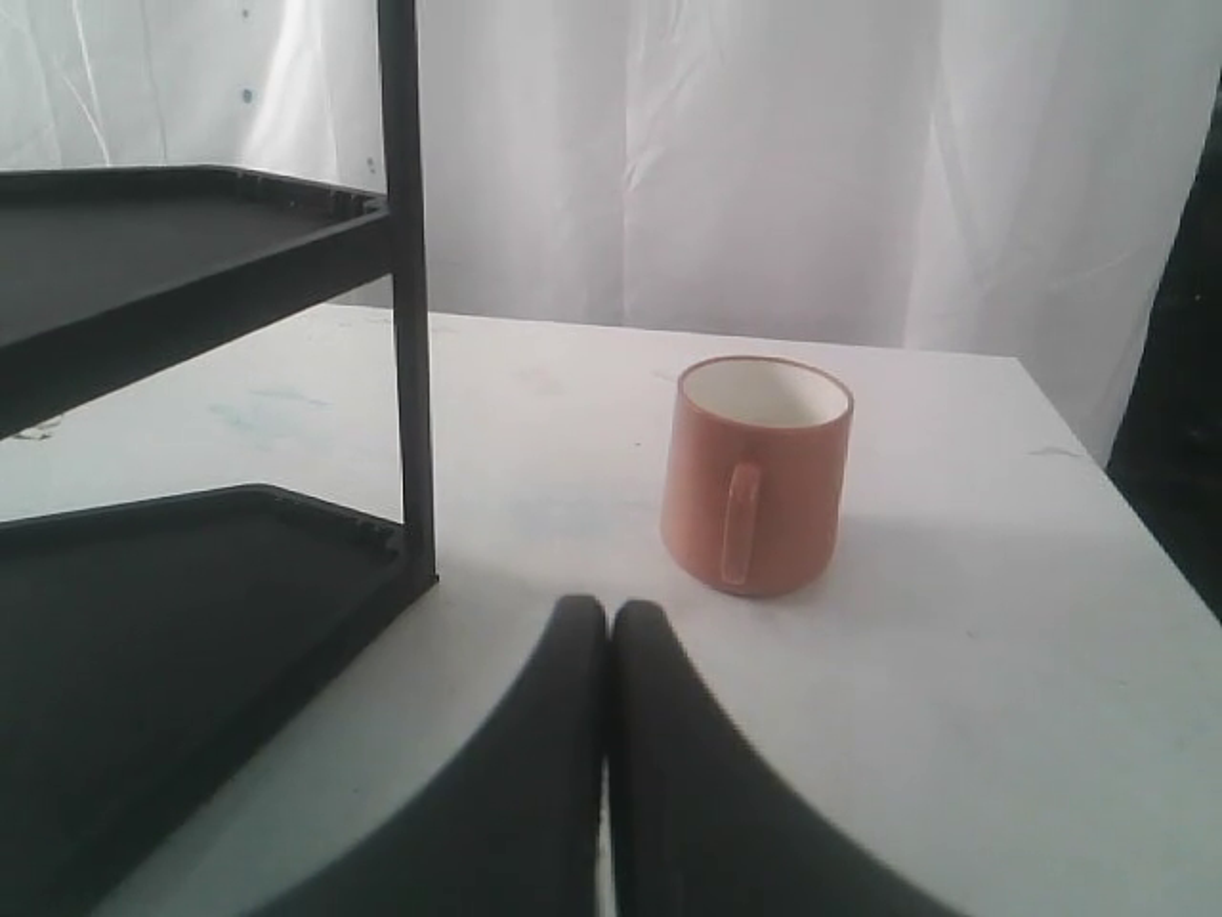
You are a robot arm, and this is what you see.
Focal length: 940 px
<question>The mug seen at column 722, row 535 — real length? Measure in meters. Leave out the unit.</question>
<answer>0.118</answer>
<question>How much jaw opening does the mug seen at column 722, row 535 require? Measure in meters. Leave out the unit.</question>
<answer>0.080</answer>
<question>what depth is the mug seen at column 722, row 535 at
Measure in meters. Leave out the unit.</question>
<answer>0.424</answer>
